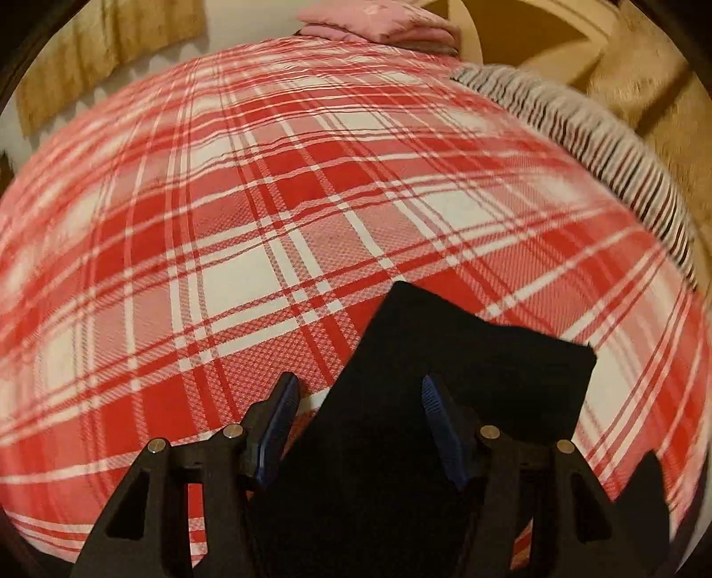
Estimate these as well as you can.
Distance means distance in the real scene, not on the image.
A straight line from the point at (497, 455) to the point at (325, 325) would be 0.103 metres long.
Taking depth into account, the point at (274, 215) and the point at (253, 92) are 0.305 metres apart.
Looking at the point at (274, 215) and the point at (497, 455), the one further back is the point at (274, 215).
